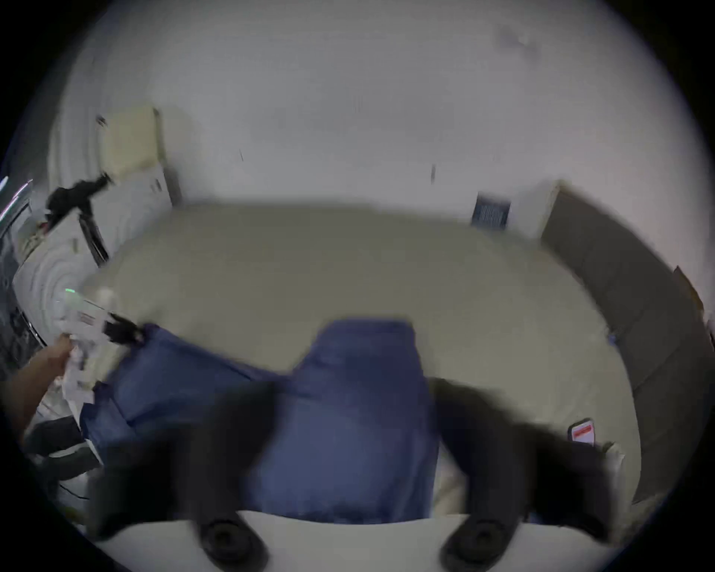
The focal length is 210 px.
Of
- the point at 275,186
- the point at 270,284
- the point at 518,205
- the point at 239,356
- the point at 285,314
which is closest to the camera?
the point at 239,356

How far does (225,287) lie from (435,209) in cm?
87.4

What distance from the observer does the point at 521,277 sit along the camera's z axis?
487 mm

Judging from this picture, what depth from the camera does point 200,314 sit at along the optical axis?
0.363 metres

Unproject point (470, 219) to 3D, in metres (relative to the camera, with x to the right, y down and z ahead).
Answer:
(0.516, -0.306, 0.851)

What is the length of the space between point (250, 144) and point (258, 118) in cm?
14.1

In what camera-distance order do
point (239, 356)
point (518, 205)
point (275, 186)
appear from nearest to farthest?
point (239, 356) → point (518, 205) → point (275, 186)

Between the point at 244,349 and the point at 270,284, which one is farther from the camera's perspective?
the point at 270,284

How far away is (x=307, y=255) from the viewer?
1.779ft

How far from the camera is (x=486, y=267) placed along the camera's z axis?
528 mm

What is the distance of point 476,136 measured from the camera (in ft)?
2.083

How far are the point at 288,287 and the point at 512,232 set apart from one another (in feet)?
3.104

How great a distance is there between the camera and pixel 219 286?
43.1 centimetres

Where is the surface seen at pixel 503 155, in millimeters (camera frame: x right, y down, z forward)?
(621, -556, 646)

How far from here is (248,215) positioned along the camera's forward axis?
0.794 meters

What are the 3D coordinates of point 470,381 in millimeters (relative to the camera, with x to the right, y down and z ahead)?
(179, 150, 283)

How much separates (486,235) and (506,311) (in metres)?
0.440

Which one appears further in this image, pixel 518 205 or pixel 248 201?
pixel 248 201

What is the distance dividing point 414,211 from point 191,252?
2.868ft

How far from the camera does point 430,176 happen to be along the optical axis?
794mm

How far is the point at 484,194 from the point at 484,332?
0.730 meters

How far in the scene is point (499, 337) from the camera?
13.47 inches

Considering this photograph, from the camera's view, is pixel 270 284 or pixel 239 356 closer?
pixel 239 356
